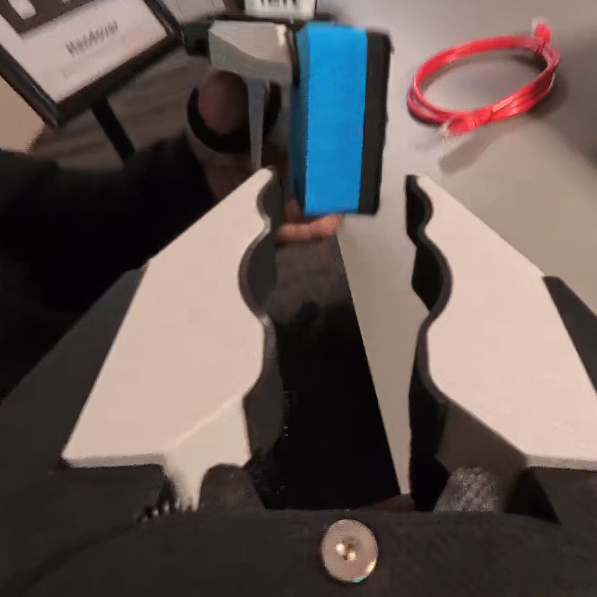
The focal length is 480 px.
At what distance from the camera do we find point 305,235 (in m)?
0.270

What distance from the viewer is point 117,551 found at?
0.058 metres

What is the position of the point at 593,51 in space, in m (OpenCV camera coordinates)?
(0.248, -0.207, 0.349)

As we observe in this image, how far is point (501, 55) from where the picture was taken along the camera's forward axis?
1.262 feet

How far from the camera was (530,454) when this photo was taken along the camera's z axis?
0.066m

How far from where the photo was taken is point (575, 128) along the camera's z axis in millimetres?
295

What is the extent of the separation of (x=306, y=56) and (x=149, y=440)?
10.6 centimetres

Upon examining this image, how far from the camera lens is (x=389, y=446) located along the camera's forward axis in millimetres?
203

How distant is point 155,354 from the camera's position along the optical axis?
82 millimetres

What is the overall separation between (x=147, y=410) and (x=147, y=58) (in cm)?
64.7

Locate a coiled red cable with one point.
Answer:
[484, 80]

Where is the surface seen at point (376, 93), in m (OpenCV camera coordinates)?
(0.024, -0.060, 0.131)

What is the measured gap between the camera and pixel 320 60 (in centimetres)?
12.5
